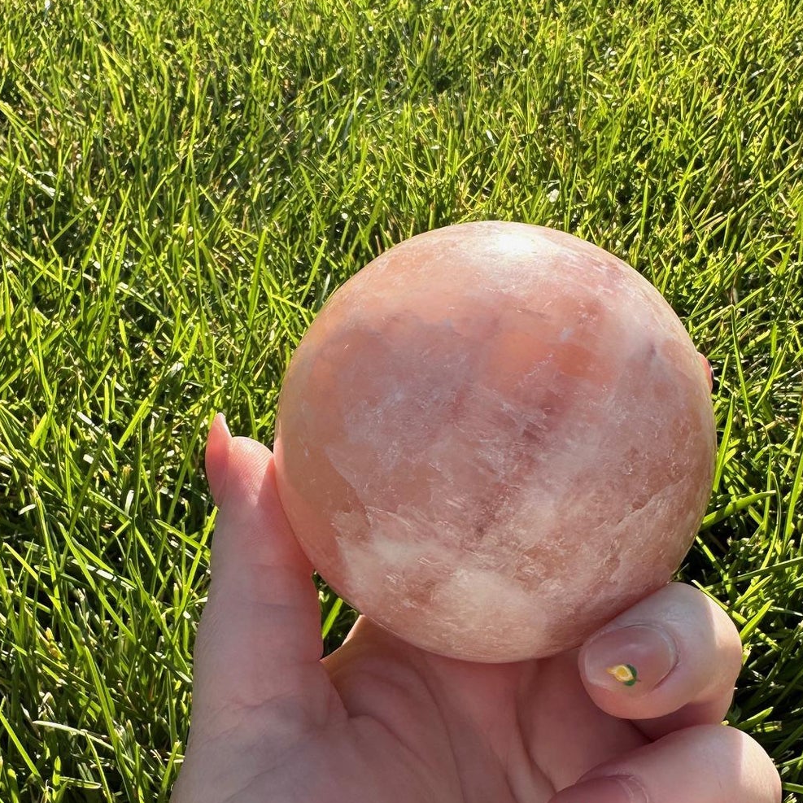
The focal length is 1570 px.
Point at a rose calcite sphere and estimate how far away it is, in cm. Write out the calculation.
Pixel: (495, 442)
Endpoints: (294, 526), (698, 354)
Size in the image = √((698 - 294)² + (526 - 354)²) = 439 px
Physical size ≈ 7.5 cm
Distance = focal length · physical size / size in the image = 1570 · 7.5 / 439 = 26.8 cm
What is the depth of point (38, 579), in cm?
34.8
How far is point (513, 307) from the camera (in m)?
0.271
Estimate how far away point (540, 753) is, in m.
0.297
